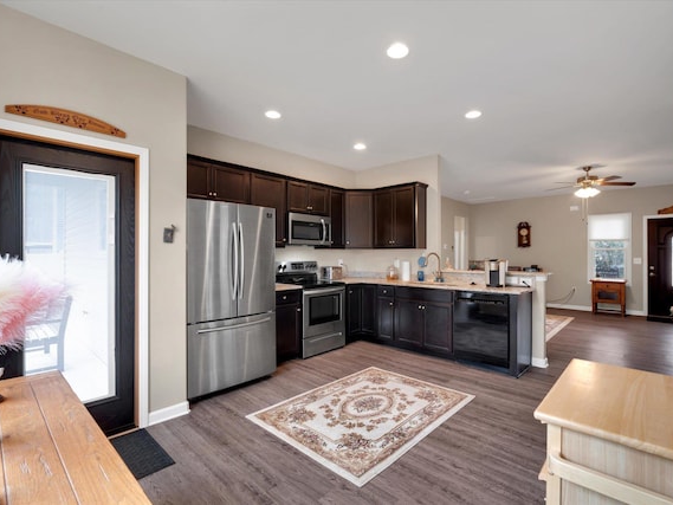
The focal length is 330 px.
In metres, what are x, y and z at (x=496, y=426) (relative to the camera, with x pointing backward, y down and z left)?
(-2.61, 1.39, -1.27)

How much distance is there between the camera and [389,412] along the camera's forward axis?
2825 mm

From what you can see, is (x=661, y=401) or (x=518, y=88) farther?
(x=518, y=88)

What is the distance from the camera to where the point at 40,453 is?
102 cm

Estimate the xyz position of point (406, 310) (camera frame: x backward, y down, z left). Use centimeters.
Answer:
(-461, 81, -98)

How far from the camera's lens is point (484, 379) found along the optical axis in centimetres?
360

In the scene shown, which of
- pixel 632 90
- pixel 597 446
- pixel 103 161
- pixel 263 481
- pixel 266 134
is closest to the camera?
pixel 597 446

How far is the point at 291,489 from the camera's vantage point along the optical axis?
195 cm

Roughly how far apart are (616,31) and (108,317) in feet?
13.7

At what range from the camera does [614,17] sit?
2.07m

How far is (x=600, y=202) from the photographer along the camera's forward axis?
7552 millimetres

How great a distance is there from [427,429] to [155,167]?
299 cm

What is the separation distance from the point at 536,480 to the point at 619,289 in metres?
7.16

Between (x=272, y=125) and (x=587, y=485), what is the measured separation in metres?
3.99

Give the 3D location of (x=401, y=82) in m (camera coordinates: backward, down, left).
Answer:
(-2.90, -1.50, -0.57)

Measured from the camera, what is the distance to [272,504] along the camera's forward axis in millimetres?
1838

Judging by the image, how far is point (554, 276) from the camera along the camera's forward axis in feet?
27.1

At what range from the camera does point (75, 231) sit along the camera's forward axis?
2.44 m

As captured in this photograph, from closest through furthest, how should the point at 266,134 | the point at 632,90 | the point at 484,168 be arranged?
the point at 632,90, the point at 266,134, the point at 484,168

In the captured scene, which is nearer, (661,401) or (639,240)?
(661,401)

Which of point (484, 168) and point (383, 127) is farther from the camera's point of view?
point (484, 168)

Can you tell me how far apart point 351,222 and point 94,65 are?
3754mm

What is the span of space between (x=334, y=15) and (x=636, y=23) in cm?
198
